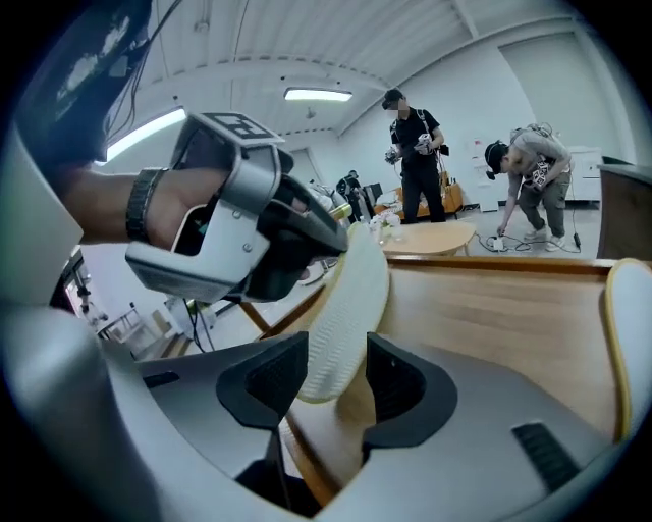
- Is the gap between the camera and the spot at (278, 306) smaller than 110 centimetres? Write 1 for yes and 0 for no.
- 0
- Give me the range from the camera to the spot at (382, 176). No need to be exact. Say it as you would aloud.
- three hundred twenty-five centimetres
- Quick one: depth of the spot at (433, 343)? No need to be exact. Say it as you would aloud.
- thirteen centimetres
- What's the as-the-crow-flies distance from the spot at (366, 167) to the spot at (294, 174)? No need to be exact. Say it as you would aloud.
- one hundred seventy-four centimetres
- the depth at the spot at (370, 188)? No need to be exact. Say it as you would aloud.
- three hundred twenty-eight centimetres
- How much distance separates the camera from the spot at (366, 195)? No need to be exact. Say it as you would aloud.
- three hundred twenty-eight centimetres
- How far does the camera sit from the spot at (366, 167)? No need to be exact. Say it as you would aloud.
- three hundred forty-three centimetres
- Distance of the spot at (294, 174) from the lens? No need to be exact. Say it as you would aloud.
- three hundred twenty-seven centimetres
